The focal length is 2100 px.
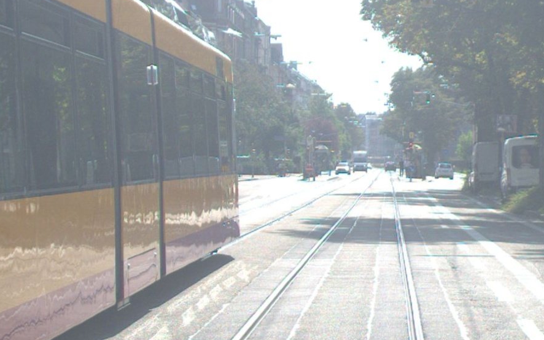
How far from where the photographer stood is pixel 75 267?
14099 millimetres

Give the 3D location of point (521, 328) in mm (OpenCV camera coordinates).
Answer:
(2239, 1407, 18809)

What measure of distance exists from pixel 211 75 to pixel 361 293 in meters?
3.56

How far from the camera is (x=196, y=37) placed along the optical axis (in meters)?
22.9

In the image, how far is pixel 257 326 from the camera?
60.7 feet

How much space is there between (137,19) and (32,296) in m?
6.01

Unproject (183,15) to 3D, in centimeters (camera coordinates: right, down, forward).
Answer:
(-92, -160, 2196)

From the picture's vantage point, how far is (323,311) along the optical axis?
20.0 m

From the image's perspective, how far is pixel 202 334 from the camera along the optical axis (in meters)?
17.5

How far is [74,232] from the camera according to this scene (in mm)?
13997

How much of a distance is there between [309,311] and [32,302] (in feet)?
25.5

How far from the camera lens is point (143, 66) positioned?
59.9 ft

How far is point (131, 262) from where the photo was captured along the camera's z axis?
16.8 metres

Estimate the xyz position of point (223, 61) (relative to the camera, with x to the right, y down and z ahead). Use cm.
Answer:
(-60, -134, 2611)

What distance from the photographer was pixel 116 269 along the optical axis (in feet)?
52.9
